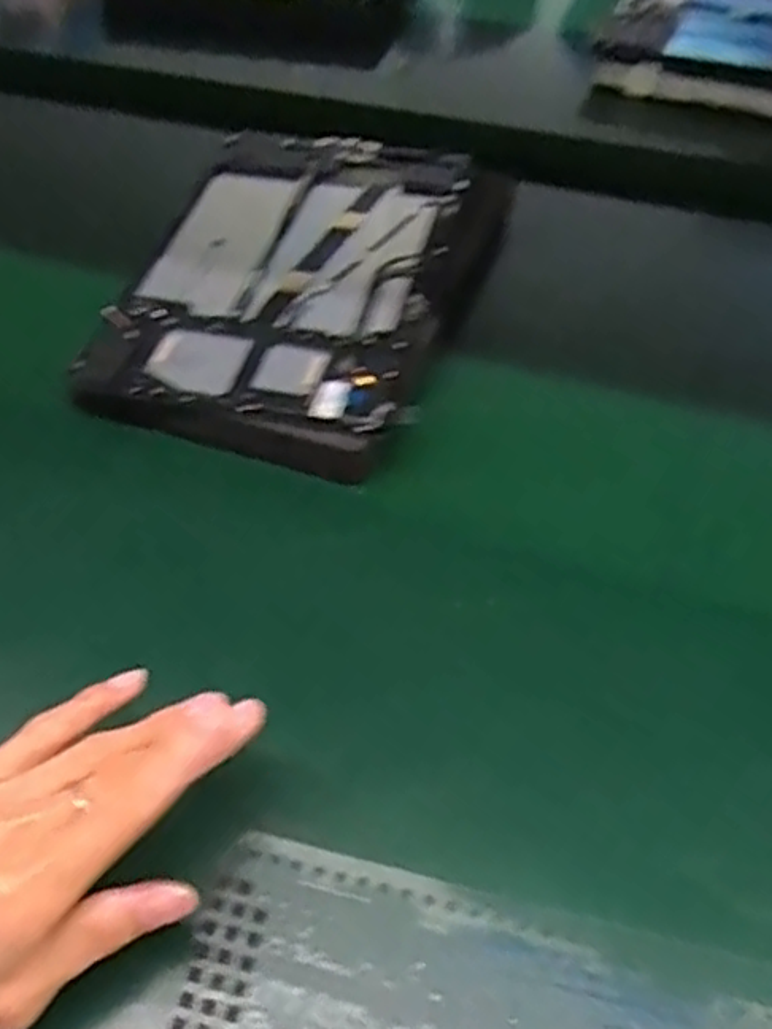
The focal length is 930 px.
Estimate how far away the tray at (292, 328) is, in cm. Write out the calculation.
Edges: (71, 395), (513, 183)
Real size ≈ 26.0 cm
Size in pixels = sqrt((513 - 71)^2 + (395 - 183)^2) = 490 px
Depth = focal length * real size / size in pixels = 930 * 26.0 / 490 = 49.3 cm
